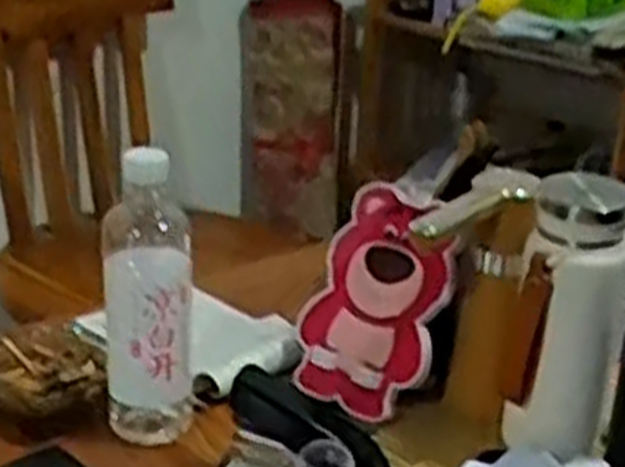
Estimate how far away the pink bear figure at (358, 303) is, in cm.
91.6
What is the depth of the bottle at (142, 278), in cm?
84.6
